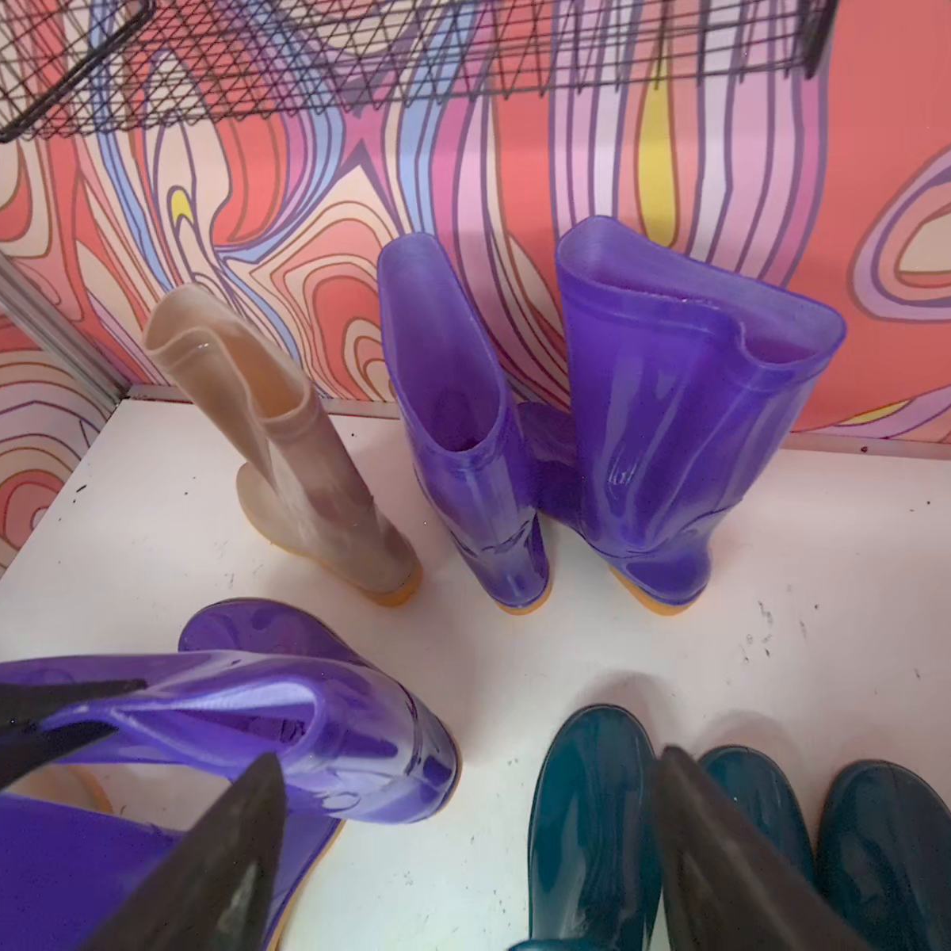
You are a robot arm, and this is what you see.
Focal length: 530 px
How wide does the hand have to open to take the purple boot at (475, 470), in mm? Leave out the unit.
=> 51
I'm curious how long the purple boot at (475, 470) is. I need it in mm. Leave out the unit.
=> 282
Which is more close to camera, the beige boot at (306, 500) or the purple boot at (475, 470)?
=> purple boot
